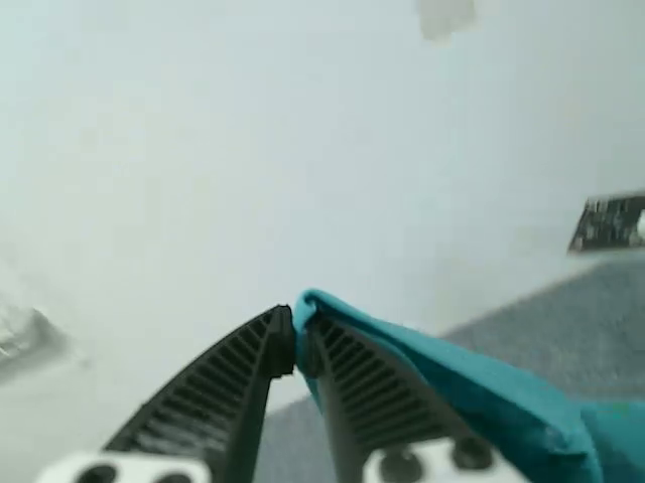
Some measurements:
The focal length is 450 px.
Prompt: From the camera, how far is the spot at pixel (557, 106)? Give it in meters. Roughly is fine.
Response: 0.51 meters

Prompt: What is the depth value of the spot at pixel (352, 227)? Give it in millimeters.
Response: 545 millimeters

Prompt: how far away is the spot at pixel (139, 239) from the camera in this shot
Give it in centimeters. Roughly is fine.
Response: 53 centimeters

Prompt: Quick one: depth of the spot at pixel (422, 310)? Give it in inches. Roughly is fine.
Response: 23 inches

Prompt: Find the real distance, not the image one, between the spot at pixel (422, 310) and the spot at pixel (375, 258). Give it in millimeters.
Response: 100 millimeters

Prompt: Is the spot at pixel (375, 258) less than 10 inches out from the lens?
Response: no

